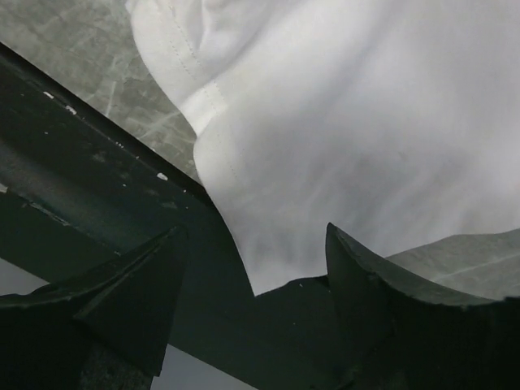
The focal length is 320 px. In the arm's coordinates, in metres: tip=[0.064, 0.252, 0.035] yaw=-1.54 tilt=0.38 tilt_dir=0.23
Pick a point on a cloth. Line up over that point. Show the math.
Cloth: pixel (361, 115)
Spot straight below the gripper: (260, 204)
Offset right in the image ≈ 0.048 m
Offset up in the image ≈ 0.049 m
Image right, in the arm's axes = (cos(yaw), sin(yaw)) = (cos(-1.54), sin(-1.54)) = (0.031, -1.000)
Image up, in the arm's axes = (-sin(yaw), cos(yaw)) = (1.000, 0.031)
Move = offset right · image right + offset up · image up = 0.048 · (0.031, -1.000) + 0.049 · (1.000, 0.031) = (0.050, -0.046) m
New position = tip + move = (0.064, 0.252) + (0.050, -0.046) = (0.114, 0.206) m
Length of the move = √(0.050² + (-0.046)²) = 0.068 m
Lined up before moving (within 0.02 m)? 0.068 ≥ 0.02, so no
